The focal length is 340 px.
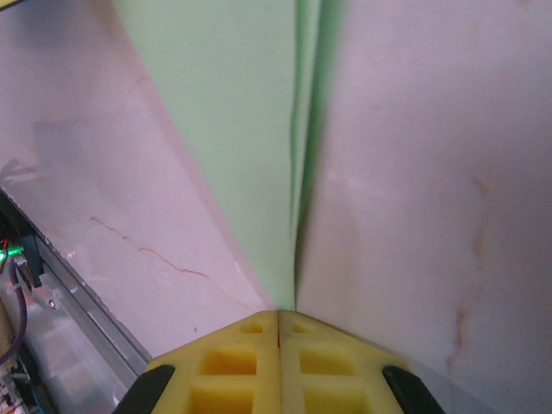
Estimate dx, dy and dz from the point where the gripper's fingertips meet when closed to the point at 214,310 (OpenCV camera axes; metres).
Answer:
(-0.022, 0.002, 0.025)

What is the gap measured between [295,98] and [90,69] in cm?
9.5

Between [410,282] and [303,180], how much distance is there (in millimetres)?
30

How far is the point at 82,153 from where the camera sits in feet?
0.508

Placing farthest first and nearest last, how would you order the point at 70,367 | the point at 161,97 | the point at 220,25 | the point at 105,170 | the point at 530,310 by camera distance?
1. the point at 70,367
2. the point at 105,170
3. the point at 161,97
4. the point at 220,25
5. the point at 530,310

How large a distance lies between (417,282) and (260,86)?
0.051 m

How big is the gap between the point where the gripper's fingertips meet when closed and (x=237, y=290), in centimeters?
1.8

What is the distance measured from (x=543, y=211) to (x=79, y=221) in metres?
0.205

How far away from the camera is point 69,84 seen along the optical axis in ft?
0.458

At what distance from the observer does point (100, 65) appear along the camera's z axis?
0.385 ft

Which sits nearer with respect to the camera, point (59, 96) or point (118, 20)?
point (118, 20)

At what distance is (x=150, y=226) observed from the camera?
5.18 inches

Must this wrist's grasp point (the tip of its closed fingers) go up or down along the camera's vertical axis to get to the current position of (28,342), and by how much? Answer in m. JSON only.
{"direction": "down", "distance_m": 0.220}

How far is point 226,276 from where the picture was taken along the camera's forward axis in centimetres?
10.6

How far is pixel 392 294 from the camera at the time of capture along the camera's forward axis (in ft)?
0.222

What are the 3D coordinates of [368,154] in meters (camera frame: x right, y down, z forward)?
(0.017, -0.010, 0.062)

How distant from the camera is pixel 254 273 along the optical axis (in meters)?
0.096

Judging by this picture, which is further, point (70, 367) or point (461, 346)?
point (70, 367)

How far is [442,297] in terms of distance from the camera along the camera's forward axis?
6.1cm

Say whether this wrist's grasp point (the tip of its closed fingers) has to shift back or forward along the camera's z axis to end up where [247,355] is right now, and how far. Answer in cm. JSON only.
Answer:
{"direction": "back", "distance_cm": 2.2}

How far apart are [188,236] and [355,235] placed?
6.4 centimetres

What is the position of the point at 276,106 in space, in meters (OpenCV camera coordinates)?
(0.000, -0.021, 0.072)

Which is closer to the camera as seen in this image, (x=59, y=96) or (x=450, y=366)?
(x=450, y=366)

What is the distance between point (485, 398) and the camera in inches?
2.42

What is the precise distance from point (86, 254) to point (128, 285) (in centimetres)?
5.1

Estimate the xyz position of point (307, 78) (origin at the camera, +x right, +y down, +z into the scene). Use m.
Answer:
(0.006, -0.025, 0.065)

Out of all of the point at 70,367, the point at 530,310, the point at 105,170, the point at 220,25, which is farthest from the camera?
the point at 70,367
